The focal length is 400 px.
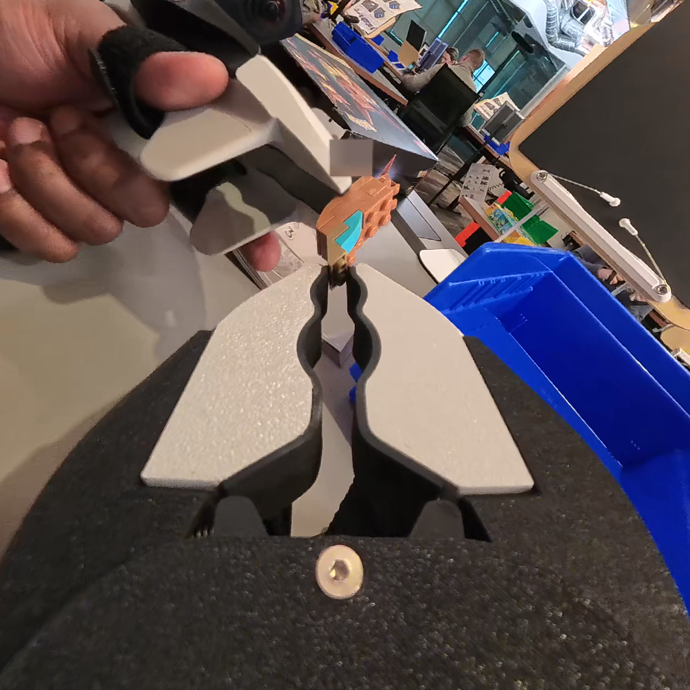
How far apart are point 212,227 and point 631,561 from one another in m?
0.172

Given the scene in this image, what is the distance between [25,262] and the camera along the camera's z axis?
0.181 metres

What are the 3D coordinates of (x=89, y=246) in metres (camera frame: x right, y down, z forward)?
(-0.138, -0.055, 0.206)

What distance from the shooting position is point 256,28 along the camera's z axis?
20.1cm

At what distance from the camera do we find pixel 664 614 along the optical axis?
56mm

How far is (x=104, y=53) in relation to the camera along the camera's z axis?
0.119m

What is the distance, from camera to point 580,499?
67 millimetres

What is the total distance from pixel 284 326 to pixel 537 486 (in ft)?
0.200

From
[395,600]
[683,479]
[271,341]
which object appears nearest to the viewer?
[395,600]

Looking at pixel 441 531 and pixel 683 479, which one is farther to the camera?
pixel 683 479

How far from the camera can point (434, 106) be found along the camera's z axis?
330.2 centimetres

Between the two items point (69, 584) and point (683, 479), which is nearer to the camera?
point (69, 584)

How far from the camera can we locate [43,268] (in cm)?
18.3

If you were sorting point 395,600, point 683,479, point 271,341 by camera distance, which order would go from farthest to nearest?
point 683,479 → point 271,341 → point 395,600

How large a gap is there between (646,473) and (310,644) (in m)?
0.434

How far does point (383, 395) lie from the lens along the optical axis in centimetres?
8.2

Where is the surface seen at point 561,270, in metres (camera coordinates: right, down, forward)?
(0.225, -0.083, 0.410)

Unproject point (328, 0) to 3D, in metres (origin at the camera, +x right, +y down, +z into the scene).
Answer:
(-0.108, -2.263, 2.311)

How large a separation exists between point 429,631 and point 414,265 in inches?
17.84

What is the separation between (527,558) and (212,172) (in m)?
0.187

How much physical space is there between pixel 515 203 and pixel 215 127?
6.890 ft

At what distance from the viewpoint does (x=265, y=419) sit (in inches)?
3.00
